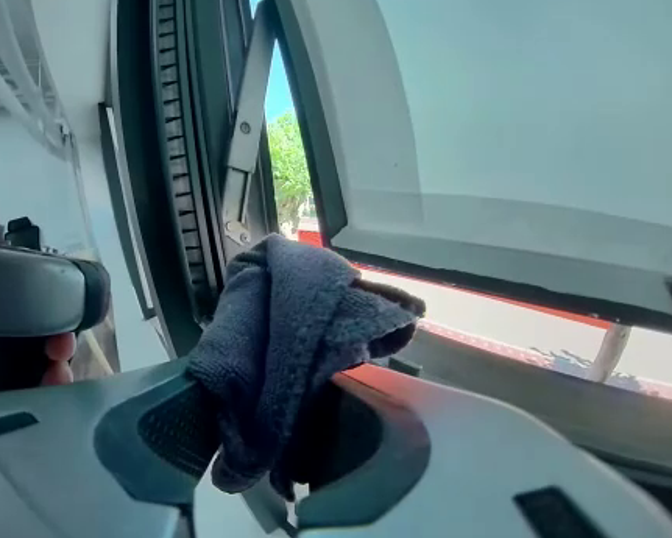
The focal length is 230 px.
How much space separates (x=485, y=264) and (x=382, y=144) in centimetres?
14.7

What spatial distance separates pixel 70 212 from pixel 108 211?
1140 mm

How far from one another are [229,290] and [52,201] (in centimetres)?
397.7

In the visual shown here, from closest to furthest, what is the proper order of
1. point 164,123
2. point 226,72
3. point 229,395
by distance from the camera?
point 229,395 → point 164,123 → point 226,72

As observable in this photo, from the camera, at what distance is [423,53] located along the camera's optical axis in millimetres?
160

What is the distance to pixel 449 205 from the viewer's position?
221 millimetres

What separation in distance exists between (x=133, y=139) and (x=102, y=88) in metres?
1.709

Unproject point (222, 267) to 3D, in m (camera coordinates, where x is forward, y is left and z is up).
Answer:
(0.178, 0.093, 0.000)

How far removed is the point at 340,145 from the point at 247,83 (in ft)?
0.396

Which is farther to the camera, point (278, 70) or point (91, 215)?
point (91, 215)

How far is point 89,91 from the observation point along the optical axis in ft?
2.238

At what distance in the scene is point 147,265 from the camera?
16.2 centimetres

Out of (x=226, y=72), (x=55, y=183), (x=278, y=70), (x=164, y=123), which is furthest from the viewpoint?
(x=55, y=183)

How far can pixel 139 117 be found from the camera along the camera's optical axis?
11.9 centimetres

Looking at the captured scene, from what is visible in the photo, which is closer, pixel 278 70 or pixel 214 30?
pixel 214 30

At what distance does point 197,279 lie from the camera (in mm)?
174

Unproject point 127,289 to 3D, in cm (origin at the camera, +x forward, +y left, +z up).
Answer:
(169.8, 196.9, -25.8)

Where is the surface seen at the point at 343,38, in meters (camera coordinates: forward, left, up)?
(0.179, -0.024, 0.230)

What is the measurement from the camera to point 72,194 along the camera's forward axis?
1749 millimetres

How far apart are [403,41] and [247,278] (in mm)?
240

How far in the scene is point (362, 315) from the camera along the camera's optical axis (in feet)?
0.235

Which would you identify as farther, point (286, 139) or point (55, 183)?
point (55, 183)

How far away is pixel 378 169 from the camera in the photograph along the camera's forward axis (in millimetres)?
242
